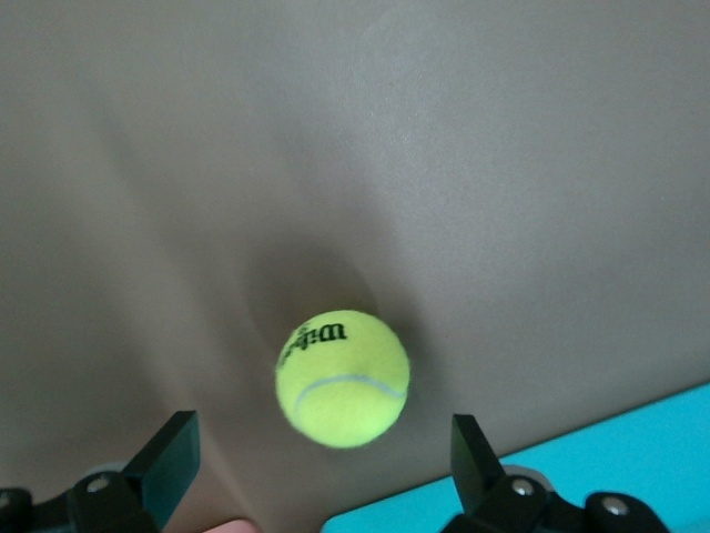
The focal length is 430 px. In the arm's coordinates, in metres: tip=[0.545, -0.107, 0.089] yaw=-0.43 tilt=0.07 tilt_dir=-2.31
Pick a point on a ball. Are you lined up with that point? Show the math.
Ball: at (342, 379)
Spot straight below the gripper: (332, 402)
Gap right in the image: about 0.004 m
Gap up in the image: about 0.008 m
Image right, in the arm's axes = (cos(yaw), sin(yaw)) = (cos(-0.43), sin(-0.43)) = (0.909, -0.417)
Image up, in the arm's axes = (-sin(yaw), cos(yaw)) = (0.417, 0.909)
Move = gap right * image right + gap up * image up = 0.004 * (0.909, -0.417) + 0.008 * (0.417, 0.909) = (0.007, 0.006) m
New position = tip + move = (0.545, -0.107) + (0.007, 0.006) = (0.552, -0.101) m
Length of the move = sqrt(0.007^2 + 0.006^2) = 0.009 m
Lined up (within 0.02 m)? 0.009 < 0.02, so yes
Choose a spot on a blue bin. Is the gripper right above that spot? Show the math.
Blue bin: at (632, 455)
Spot straight below the gripper: (332, 402)
Gap right in the image: about 0.153 m
Gap up in the image: about -0.050 m
Image right, in the arm's axes = (cos(yaw), sin(yaw)) = (cos(-0.43), sin(-0.43)) = (0.909, -0.417)
Image up, in the arm's axes = (-sin(yaw), cos(yaw)) = (0.417, 0.909)
Move = gap right * image right + gap up * image up = 0.153 * (0.909, -0.417) + (-0.050) * (0.417, 0.909) = (0.118, -0.109) m
New position = tip + move = (0.545, -0.107) + (0.118, -0.109) = (0.663, -0.216) m
Length of the move = sqrt(0.118^2 + (-0.109)^2) = 0.161 m
Lined up (within 0.02 m)? 0.161 >= 0.02, so no
